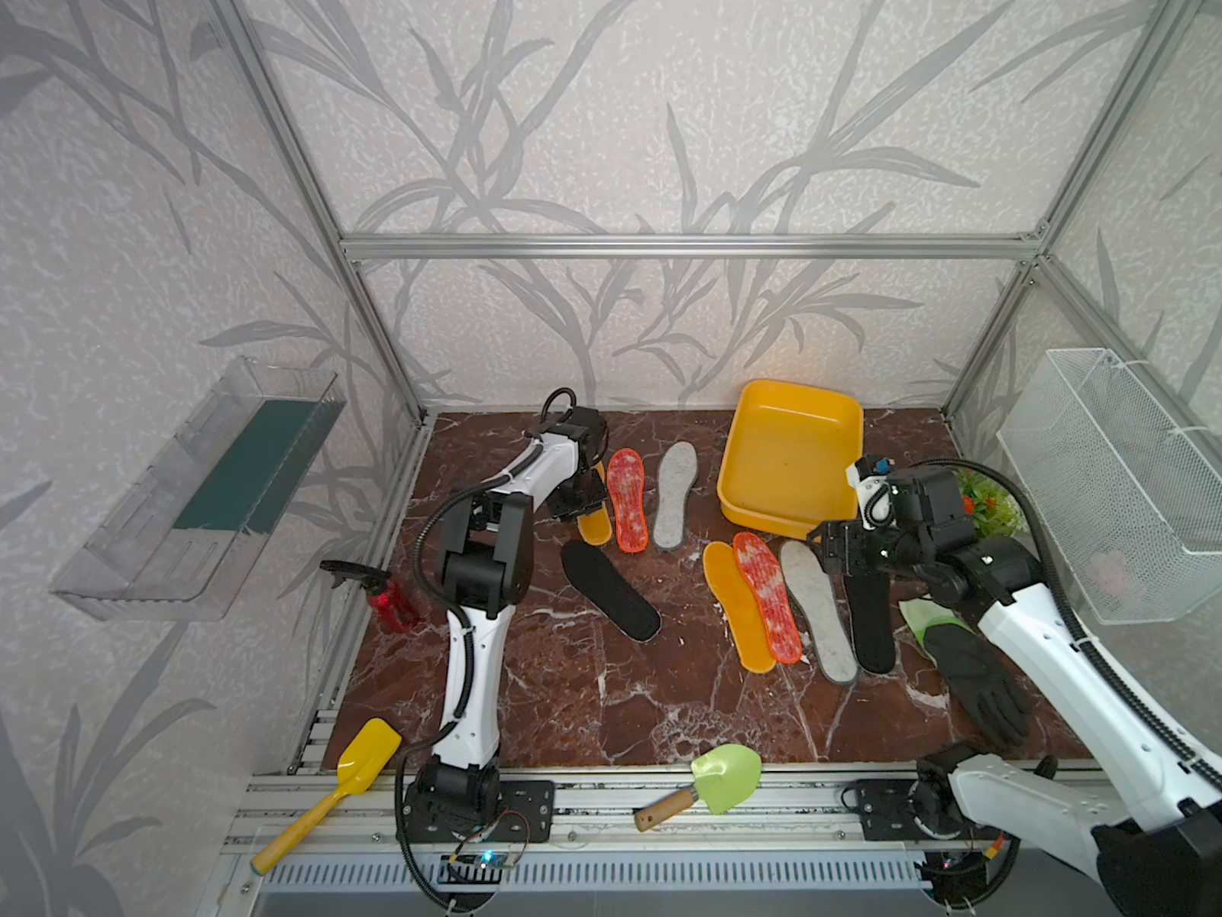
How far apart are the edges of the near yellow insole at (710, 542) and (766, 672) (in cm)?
23.8
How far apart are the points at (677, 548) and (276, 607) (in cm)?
63.2
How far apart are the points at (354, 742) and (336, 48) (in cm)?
95.1
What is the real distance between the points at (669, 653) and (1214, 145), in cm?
98.0
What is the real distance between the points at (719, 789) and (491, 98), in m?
1.020
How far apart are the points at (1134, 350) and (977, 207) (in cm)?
32.9
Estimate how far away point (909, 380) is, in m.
1.221
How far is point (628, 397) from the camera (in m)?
1.247
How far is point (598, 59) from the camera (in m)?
0.772
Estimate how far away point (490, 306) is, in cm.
107.4
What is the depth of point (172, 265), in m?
0.661
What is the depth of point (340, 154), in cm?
85.8
